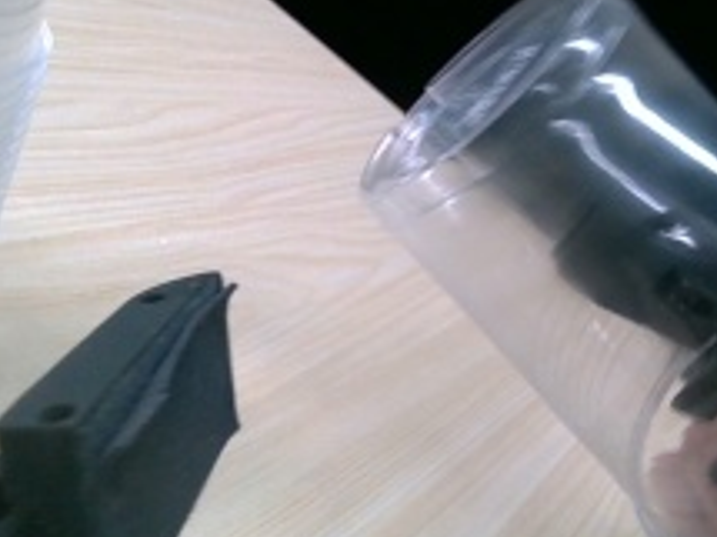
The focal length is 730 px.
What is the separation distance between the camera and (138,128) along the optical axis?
0.361 metres

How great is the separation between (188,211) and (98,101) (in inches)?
3.23

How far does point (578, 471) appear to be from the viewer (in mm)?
313

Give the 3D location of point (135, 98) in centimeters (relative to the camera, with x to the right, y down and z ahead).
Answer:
(-11.2, -8.6, 38.0)

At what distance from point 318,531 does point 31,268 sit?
0.131m

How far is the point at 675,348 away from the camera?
126mm

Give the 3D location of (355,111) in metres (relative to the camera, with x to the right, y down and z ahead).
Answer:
(-0.001, -0.111, 0.518)

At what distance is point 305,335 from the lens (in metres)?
0.299

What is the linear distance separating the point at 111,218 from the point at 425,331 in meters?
0.145

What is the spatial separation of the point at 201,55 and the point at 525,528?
344 mm

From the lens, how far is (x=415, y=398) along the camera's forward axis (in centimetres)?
30.0

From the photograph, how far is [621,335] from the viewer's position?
0.129 m

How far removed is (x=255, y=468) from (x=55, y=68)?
0.772 ft

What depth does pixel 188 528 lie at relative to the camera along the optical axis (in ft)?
0.682

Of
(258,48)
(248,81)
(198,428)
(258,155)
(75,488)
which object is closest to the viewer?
(75,488)

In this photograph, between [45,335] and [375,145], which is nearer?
[45,335]

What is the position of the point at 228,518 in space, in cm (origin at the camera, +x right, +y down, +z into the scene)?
(-3.7, 7.3, 21.6)

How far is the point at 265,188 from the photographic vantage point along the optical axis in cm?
37.5

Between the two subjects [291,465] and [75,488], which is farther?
[291,465]

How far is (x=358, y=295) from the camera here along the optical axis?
0.340 metres

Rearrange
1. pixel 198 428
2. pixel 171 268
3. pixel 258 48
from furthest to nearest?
pixel 258 48 > pixel 171 268 > pixel 198 428

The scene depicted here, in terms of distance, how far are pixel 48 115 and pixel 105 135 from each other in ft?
0.079

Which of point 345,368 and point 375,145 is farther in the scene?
point 375,145
